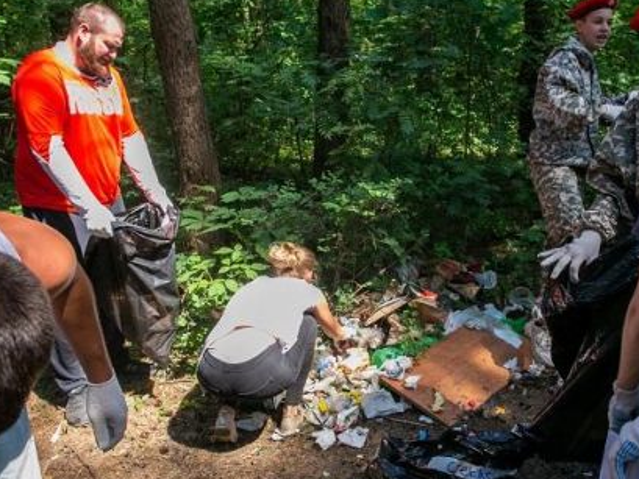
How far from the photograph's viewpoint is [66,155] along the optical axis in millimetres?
3843

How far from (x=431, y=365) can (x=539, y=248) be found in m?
1.58

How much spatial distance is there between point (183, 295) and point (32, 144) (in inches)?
56.1

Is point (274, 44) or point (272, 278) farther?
point (274, 44)

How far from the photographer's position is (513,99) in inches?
229

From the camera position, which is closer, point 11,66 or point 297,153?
point 11,66

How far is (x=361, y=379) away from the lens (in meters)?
4.24

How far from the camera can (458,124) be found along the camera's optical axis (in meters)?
5.96

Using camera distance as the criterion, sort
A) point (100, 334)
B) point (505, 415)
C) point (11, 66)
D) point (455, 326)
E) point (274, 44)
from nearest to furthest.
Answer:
point (100, 334), point (505, 415), point (455, 326), point (11, 66), point (274, 44)

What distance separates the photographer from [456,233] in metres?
5.56

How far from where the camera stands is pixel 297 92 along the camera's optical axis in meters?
6.02

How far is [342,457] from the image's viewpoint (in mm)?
3634

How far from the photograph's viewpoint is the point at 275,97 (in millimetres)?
6089

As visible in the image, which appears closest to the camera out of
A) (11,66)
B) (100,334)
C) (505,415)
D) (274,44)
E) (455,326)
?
(100,334)

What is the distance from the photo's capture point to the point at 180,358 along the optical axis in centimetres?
459

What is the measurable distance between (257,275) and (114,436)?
2110mm

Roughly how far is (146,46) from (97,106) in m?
3.47

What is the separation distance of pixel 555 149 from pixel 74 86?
285 cm

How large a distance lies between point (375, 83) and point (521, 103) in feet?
4.47

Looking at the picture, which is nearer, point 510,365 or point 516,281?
point 510,365

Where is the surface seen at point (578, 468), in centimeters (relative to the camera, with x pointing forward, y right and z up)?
(330, 130, -115)

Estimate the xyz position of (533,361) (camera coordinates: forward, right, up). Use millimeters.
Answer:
(4178, 1354, -771)

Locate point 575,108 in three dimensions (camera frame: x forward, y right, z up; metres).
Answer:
(3.93, 1.53, 0.78)
